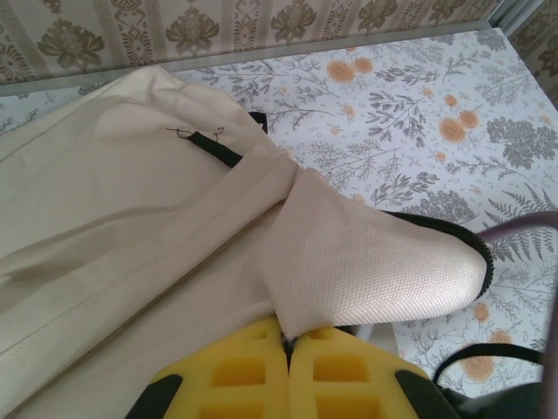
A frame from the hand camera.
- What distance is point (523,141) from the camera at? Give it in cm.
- about 50.5 centimeters
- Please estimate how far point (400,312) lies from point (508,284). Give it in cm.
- about 40.6 centimeters
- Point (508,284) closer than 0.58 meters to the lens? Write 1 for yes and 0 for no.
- 1
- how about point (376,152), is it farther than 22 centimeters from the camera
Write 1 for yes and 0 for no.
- 1
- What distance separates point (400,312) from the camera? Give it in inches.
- about 3.8 inches
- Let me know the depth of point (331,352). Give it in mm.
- about 71 millimeters
